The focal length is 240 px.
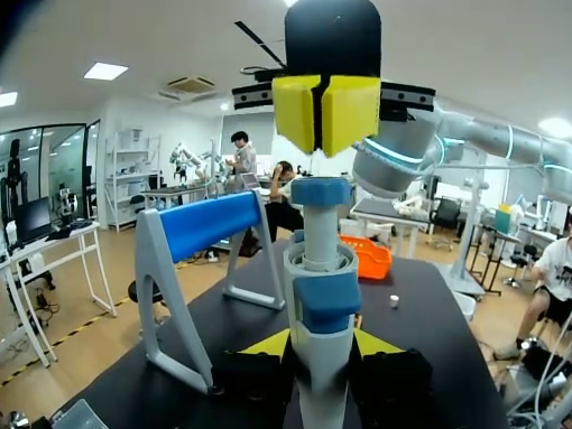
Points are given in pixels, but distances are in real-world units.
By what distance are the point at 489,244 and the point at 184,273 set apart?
16.501ft

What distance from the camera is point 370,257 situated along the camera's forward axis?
0.684 m

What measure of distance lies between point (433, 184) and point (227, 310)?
17.465ft

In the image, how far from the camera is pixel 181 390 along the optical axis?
0.273 m

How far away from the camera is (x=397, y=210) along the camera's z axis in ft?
7.047

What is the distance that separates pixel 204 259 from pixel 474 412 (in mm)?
2838

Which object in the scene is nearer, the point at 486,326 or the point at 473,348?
the point at 473,348

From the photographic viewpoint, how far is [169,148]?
195.71 inches

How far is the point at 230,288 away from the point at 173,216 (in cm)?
34.7

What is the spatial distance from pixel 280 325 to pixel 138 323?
63.01 inches

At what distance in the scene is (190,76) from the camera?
3.235 m

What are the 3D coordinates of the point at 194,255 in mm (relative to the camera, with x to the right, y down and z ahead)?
(-1143, 482, 2774)

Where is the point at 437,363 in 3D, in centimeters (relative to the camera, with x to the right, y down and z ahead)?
(28.4, 28.2, 32.0)

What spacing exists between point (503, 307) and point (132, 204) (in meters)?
5.850

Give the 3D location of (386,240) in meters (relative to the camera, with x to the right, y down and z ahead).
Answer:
(1.430, 0.354, 3.181)

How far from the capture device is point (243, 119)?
615.8 cm

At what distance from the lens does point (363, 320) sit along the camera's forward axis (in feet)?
1.587

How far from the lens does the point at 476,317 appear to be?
1.499 m

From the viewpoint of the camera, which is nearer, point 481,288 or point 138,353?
point 138,353

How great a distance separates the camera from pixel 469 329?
401 mm

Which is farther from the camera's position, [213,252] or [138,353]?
[213,252]

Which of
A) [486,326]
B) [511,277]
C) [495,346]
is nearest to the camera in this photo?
[495,346]

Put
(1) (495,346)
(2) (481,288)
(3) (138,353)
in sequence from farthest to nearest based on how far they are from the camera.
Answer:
(2) (481,288) > (1) (495,346) > (3) (138,353)
